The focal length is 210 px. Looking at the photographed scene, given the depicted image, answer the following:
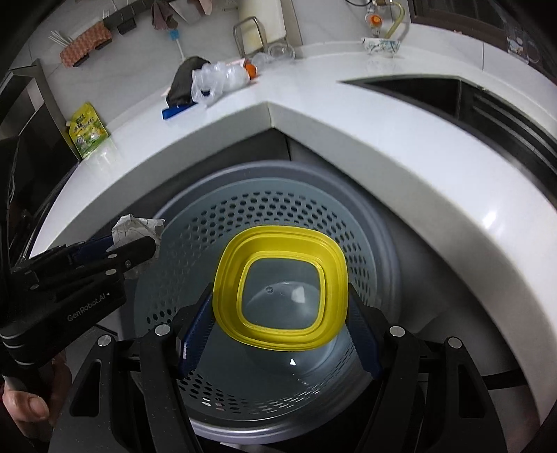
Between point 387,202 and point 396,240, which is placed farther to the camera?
point 396,240

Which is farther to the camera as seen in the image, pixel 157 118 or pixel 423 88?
pixel 157 118

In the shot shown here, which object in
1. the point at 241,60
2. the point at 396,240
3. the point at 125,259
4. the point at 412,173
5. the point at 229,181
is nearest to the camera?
the point at 412,173

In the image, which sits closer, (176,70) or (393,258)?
(393,258)

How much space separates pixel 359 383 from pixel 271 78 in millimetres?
398

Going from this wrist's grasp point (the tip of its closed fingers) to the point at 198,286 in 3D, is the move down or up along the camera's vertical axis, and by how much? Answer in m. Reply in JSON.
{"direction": "down", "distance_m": 0.036}

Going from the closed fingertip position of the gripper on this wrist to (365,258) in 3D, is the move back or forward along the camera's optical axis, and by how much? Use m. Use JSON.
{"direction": "forward", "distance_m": 0.046}

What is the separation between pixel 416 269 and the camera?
0.457 feet

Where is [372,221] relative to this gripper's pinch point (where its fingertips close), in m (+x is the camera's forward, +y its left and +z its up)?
(0.025, -0.070, 0.049)

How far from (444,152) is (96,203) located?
32.4cm

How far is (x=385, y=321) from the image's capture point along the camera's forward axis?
0.083m

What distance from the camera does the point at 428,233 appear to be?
10.2 centimetres

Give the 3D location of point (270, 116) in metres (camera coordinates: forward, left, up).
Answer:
(0.219, 0.011, 0.139)

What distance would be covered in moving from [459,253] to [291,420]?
0.136m

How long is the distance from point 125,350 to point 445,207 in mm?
160

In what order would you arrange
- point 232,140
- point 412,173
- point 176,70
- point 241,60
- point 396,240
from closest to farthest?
point 412,173
point 396,240
point 232,140
point 241,60
point 176,70

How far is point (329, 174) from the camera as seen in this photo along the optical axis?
0.195 meters

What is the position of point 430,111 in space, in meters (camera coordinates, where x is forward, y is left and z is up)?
(0.133, -0.136, 0.114)

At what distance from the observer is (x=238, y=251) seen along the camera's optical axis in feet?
0.418

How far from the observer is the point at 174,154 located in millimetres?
198

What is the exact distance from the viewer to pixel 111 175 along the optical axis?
198 mm

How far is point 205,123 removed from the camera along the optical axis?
0.196 metres

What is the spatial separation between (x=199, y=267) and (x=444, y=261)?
0.292 m

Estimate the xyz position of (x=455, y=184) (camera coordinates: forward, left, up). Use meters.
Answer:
(0.081, -0.091, 0.027)

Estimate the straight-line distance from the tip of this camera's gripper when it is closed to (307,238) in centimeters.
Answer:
3.9

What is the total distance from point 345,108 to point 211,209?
0.646 feet

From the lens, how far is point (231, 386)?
0.195 m
